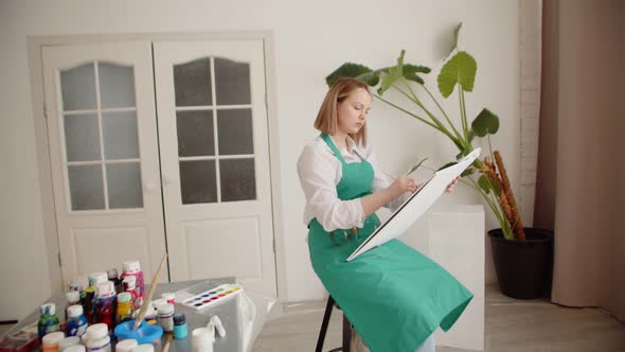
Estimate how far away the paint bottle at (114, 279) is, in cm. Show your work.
Opposite edges: (111, 268), (118, 292)
Real size across the line of sight ≈ 10.1 cm
Size in the image = √((118 - 111)² + (292 - 268)²) = 25 px
Focal length ≈ 460 px
Depth = focal length × real size / size in the image = 460 × 10.1 / 25 = 185.8 cm
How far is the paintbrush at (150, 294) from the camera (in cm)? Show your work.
Opposite edges: (165, 253), (135, 329)
Real size across the line of sight ≈ 25.9 cm
Size in the image = √((165 - 135)² + (329 - 253)²) = 82 px
Depth = focal length × real size / size in the image = 460 × 25.9 / 82 = 145.3 cm
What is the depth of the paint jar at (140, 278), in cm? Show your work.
Opposite edges: (136, 259), (140, 297)
Real size across the line of sight ≈ 14.9 cm
Size in the image = √((140 - 136)² + (297 - 259)²) = 38 px
Depth = focal length × real size / size in the image = 460 × 14.9 / 38 = 180.4 cm
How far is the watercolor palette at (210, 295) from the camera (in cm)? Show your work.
Opposite edges: (187, 307), (239, 285)
Real size across the line of sight ≈ 23.5 cm
Size in the image = √((239 - 187)² + (307 - 285)²) = 56 px
Depth = focal length × real size / size in the image = 460 × 23.5 / 56 = 193.0 cm
